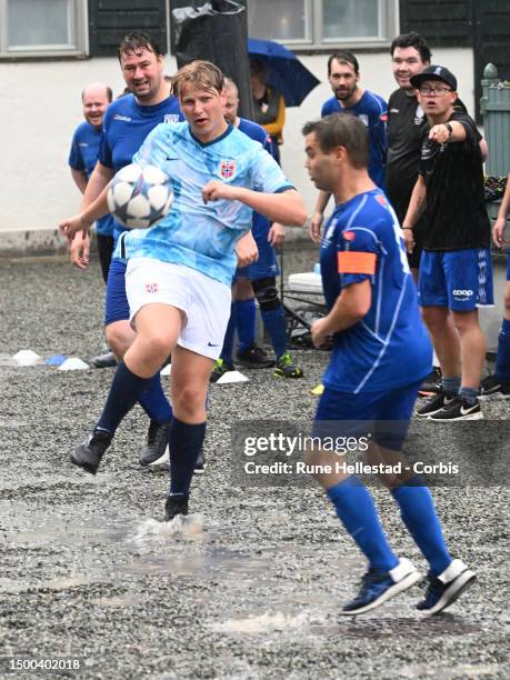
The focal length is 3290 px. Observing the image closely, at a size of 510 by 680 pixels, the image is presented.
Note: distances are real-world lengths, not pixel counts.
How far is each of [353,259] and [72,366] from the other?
498 inches

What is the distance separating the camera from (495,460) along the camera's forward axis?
1617 centimetres

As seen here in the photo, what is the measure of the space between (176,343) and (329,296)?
2.43 m

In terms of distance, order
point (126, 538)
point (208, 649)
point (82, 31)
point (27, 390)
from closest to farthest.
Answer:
point (208, 649) → point (126, 538) → point (27, 390) → point (82, 31)

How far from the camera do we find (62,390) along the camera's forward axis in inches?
826

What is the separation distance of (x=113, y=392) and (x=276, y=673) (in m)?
3.93

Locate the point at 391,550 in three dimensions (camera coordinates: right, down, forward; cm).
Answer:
(48, 73, 1146)

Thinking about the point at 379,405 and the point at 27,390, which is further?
the point at 27,390

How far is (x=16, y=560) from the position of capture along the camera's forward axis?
1239 cm

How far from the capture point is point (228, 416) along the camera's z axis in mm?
18687

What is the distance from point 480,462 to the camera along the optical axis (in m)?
16.1

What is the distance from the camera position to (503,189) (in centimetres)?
2178

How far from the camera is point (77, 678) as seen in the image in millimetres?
9492

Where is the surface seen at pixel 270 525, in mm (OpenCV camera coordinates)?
(64, 758, 13492)

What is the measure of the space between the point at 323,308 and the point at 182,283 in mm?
12449

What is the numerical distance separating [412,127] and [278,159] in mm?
8150

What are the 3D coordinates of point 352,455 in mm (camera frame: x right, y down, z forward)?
(397, 467, 13383)

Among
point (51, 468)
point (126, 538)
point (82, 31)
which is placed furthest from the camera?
point (82, 31)

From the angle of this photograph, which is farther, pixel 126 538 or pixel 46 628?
pixel 126 538

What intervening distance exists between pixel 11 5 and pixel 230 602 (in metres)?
26.9

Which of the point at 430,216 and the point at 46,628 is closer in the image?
the point at 46,628

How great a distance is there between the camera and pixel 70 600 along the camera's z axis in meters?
11.2

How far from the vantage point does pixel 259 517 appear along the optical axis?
543 inches
